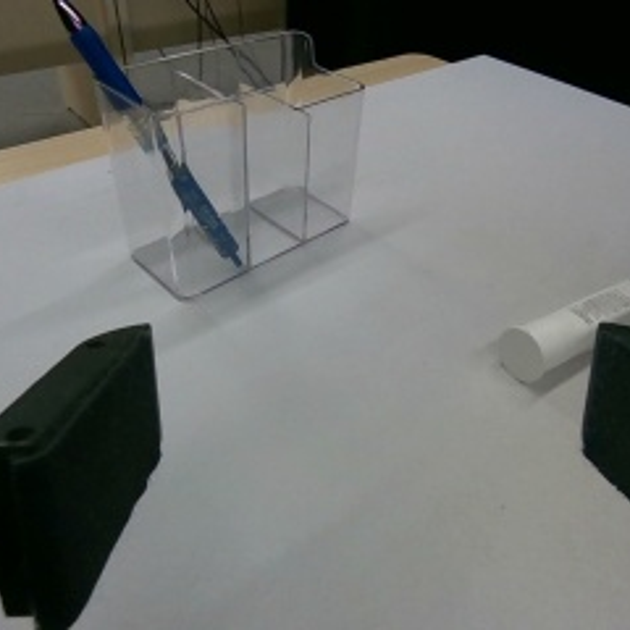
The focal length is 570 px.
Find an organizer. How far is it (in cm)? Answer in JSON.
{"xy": [248, 116], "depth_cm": 25.9}
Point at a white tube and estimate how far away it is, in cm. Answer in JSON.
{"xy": [547, 342], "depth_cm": 25.5}
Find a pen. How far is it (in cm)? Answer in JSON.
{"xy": [85, 40], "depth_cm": 24.7}
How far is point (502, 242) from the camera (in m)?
0.357
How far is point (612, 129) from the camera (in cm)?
50.2
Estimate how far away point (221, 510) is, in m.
0.211
